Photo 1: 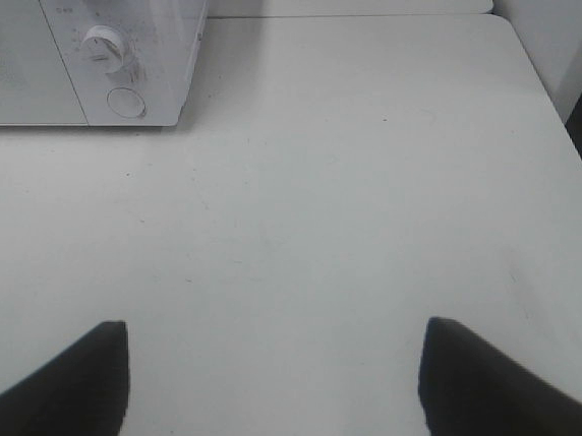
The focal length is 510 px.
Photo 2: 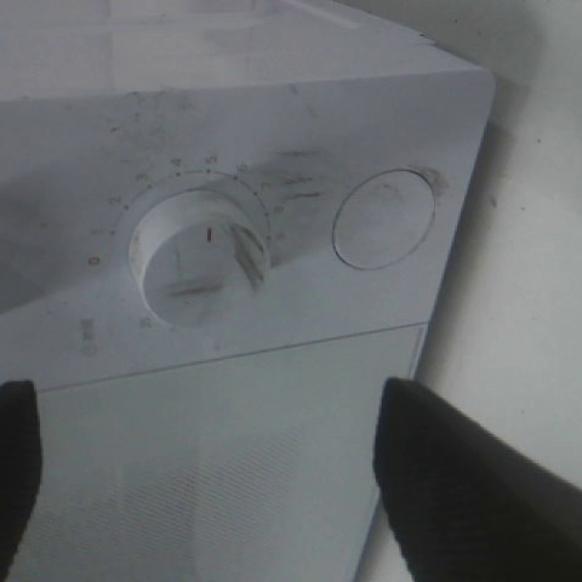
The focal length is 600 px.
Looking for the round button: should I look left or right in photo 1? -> left
